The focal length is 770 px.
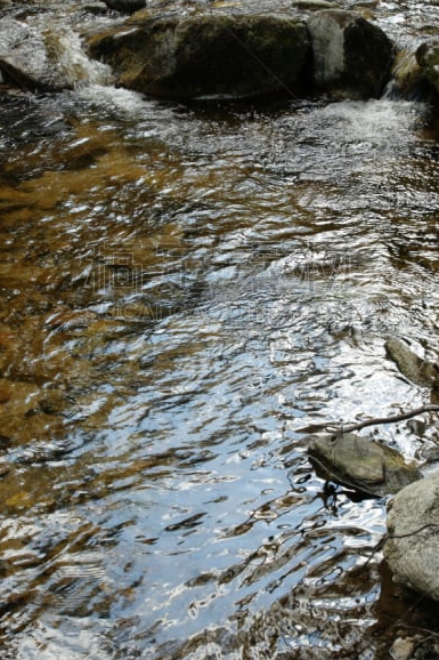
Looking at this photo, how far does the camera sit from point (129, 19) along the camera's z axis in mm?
8268

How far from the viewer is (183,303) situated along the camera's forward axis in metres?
4.30

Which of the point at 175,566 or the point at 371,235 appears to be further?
the point at 371,235

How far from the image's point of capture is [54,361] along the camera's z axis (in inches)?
153

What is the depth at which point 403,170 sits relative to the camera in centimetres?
570

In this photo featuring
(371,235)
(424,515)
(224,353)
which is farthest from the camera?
(371,235)

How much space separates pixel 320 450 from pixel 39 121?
4663mm

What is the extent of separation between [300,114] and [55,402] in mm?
4020

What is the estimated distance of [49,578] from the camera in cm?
281

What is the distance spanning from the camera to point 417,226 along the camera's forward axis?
500 cm

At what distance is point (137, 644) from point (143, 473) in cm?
78

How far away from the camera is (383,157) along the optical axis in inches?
232

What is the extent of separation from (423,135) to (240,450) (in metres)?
3.95

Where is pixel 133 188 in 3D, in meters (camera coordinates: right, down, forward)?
(-0.62, -1.03, 5.57)

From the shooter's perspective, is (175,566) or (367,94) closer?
(175,566)

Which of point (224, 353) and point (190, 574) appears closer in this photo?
point (190, 574)

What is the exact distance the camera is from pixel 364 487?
3040 mm

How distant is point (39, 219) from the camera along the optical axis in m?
5.19

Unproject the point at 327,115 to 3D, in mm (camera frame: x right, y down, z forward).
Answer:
(942, -1858, 6596)

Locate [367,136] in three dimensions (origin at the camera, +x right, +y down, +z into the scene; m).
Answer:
(1.22, -1.59, 6.23)

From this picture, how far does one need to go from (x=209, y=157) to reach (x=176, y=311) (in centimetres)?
213

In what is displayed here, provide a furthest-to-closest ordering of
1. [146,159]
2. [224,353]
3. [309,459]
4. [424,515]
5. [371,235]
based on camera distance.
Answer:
[146,159] > [371,235] > [224,353] > [309,459] > [424,515]

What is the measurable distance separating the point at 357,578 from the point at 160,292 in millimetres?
2146
